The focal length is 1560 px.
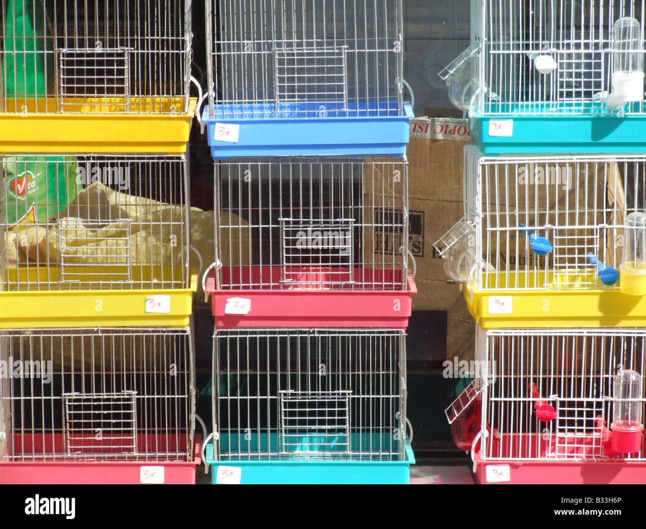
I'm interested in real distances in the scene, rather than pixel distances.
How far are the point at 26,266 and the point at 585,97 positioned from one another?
1933mm

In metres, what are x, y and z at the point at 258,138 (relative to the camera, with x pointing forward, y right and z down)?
(4.62, -0.19, -0.37)

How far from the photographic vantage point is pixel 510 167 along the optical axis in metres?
5.43

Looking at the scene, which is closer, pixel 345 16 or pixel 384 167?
pixel 345 16

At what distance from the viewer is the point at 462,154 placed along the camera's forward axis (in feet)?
18.3

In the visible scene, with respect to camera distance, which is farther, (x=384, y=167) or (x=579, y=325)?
(x=384, y=167)

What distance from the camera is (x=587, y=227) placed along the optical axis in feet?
15.3

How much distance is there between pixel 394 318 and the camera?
4809 millimetres

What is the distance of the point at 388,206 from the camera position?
546 centimetres

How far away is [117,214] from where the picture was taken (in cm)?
528

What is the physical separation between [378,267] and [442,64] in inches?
29.8

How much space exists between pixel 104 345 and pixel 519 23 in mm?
1772

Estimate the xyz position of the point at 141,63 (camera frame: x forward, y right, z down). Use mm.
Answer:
(5156, -597, -662)

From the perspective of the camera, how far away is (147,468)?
489 cm

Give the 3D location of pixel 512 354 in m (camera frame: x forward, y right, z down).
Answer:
(4.82, 0.58, 0.28)

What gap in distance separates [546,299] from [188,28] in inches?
53.0

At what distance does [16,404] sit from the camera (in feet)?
19.0

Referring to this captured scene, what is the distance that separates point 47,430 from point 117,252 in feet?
2.95

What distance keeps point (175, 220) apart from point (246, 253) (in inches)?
11.7

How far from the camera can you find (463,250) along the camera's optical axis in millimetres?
5109
